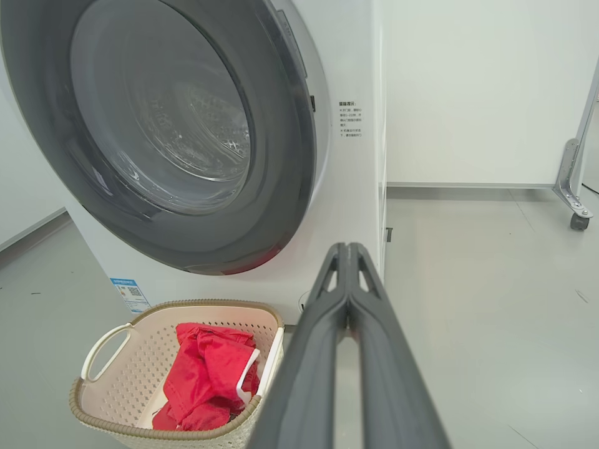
Q: So is the white washing machine seen at (349,206) further from the camera than 80 cm, would you say?
A: no
Q: How far from the camera would you say the cream basket seen at (123,373) is?
A: 51.2 cm
Q: Give the depth of the red clothes seen at (204,373) relative to the camera.
A: 43.9 cm
Q: Given 36 cm, is pixel (211,119) nearer the camera than that?
A: no
Q: Which is closest to the camera between pixel (593,21) and pixel (189,214)?
A: pixel (189,214)
Q: Depth to pixel (203,153), please.
A: 49.8 cm
Q: Along the viewing direction, how far away is pixel (208,212)?
A: 48.3 cm
